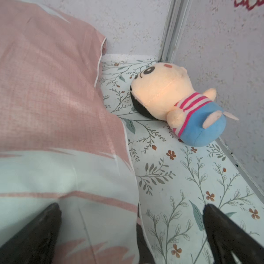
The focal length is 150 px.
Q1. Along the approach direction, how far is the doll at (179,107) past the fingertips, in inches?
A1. 6.5 inches

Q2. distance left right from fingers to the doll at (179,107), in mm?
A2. right 73 millimetres

